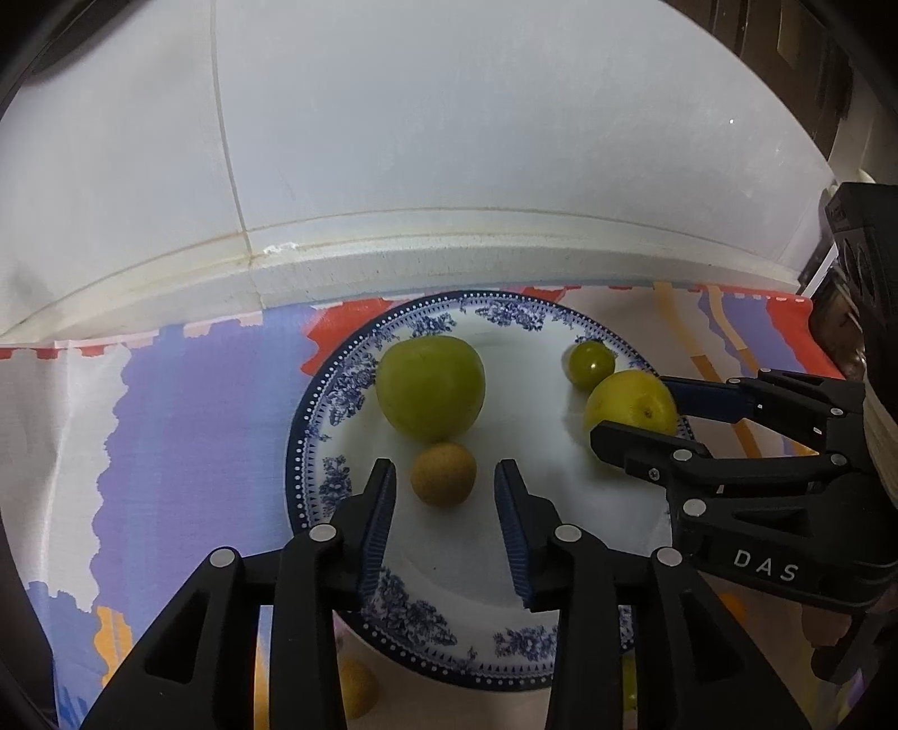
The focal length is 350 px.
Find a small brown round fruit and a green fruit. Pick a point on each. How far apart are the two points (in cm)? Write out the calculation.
Small brown round fruit: pixel (444, 472), depth ≈ 13.3 cm
Green fruit: pixel (428, 381), depth ≈ 13.6 cm
Offset in the image plane ≈ 3.6 cm
Depth offset = 13.6 - 13.3 = 0.3 cm
Distance = √(offset in the image plane² + depth offset²) = √(3.6² + 0.3²) = 3.6 cm
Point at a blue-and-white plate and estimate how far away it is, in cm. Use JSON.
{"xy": [447, 614], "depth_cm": 11.4}
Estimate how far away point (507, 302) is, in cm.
21.7
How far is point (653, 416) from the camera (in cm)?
13.4
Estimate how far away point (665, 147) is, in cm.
16.6
